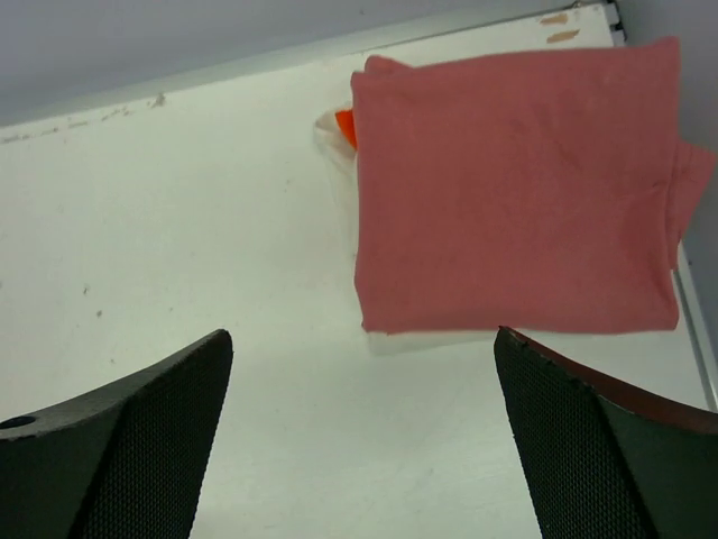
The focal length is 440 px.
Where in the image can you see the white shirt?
(421, 339)

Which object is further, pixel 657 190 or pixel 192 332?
pixel 192 332

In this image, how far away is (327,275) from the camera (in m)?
0.411

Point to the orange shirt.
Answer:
[347,126]

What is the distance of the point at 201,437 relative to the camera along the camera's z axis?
122mm

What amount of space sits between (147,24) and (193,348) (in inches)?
15.06

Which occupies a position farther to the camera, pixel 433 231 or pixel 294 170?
pixel 294 170

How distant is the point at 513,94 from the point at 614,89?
0.074 meters

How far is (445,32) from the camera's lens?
0.434 m

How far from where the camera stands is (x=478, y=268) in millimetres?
343

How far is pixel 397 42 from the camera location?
434 millimetres

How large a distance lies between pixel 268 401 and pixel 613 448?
1.181 feet

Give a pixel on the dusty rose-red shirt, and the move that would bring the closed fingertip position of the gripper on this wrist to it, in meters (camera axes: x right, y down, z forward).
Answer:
(516,191), offset (0.116, -0.084, 0.191)

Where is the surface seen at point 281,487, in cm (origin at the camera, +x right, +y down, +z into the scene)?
(-7.8, 19.0, 39.5)

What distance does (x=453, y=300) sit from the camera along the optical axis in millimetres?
344

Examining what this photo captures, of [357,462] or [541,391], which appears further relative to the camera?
[357,462]

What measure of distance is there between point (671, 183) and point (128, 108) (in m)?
0.494

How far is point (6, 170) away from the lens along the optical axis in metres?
0.440

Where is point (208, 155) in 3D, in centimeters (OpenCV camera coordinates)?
(-15.6, -11.8, 43.0)

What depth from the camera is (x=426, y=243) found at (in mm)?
345
